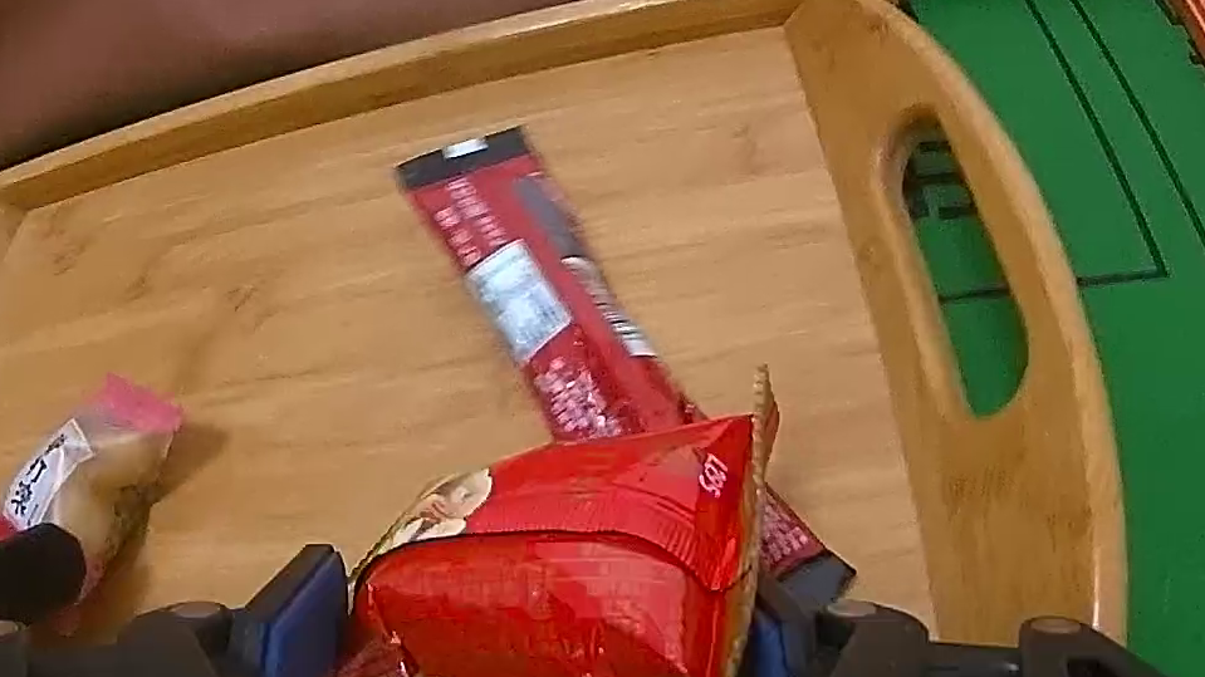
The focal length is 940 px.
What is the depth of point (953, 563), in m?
0.158
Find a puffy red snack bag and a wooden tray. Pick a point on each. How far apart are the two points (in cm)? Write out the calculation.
Puffy red snack bag: at (588, 572), depth ~ 11.4 cm
Wooden tray: at (233, 255), depth ~ 27.8 cm
Offset in the image plane ~ 11.1 cm
Depth offset = 27.8 - 11.4 = 16.4 cm
Total distance = sqrt(offset in the image plane**2 + depth offset**2) = sqrt(11.1**2 + 16.4**2) = 19.8 cm
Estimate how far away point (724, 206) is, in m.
0.233
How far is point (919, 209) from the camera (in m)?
0.228
